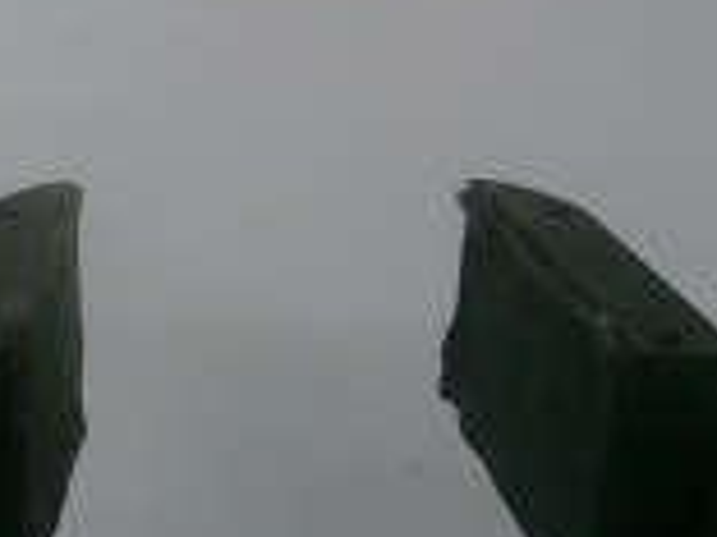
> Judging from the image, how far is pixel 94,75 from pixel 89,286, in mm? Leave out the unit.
78
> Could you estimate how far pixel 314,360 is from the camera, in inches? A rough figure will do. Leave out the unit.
8
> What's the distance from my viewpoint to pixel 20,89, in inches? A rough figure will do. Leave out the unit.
10
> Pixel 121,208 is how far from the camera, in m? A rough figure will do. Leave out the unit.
0.23
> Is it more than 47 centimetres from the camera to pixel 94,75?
No.
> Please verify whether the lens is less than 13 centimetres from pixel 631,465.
Yes.
